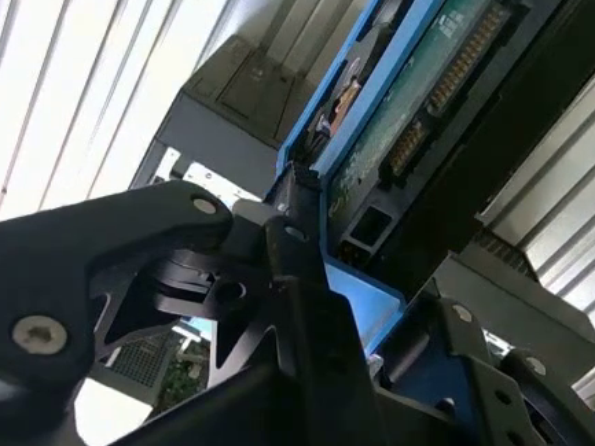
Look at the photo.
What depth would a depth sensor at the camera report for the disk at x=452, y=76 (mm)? About 115mm from the camera.
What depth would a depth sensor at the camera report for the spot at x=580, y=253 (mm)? About 550mm from the camera.
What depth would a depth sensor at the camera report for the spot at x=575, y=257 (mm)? About 553mm from the camera.
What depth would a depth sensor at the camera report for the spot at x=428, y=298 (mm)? About 130mm from the camera.
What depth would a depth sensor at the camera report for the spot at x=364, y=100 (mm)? About 152mm from the camera.
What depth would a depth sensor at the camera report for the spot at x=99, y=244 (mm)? About 86mm from the camera.
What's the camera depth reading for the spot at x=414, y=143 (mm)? It's 122mm away.
